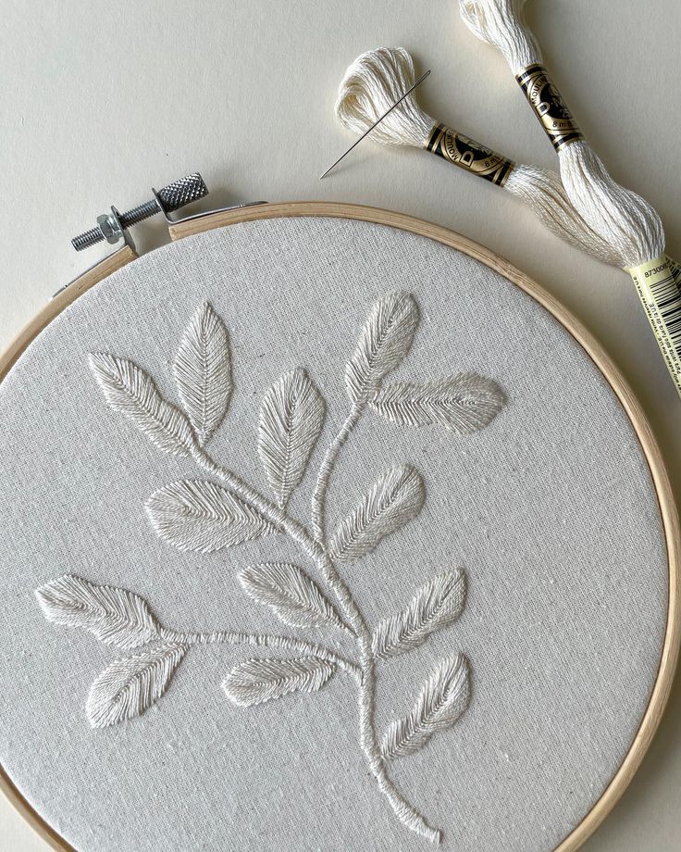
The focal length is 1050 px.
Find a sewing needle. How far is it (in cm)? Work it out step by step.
Location: (377, 121)
Endpoints: (319, 179), (429, 70)
Size in the image = √((429 − 319)² + (179 − 70)²) = 155 px
Actual size ≈ 4.0 cm
Distance from the camera = focal length × actual size ÷ size in the image = 1050 × 4.0 ÷ 155 = 27.1 cm
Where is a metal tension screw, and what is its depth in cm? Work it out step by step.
Location: (142, 211)
Endpoints: (72, 244), (203, 181)
Size in the image = √((203 − 72)² + (244 − 181)²) = 145 px
Actual size ≈ 3.7 cm
Distance from the camera = focal length × actual size ÷ size in the image = 1050 × 3.7 ÷ 145 = 26.8 cm
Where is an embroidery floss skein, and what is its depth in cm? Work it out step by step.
Location: (451, 144)
Endpoints: (346, 72), (618, 256)
Size in the image = √((618 − 346)² + (256 − 72)²) = 328 px
Actual size ≈ 8.5 cm
Distance from the camera = focal length × actual size ÷ size in the image = 1050 × 8.5 ÷ 328 = 27.2 cm
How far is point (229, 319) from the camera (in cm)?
25.9
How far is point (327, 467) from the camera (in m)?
0.259
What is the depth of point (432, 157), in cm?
28.0
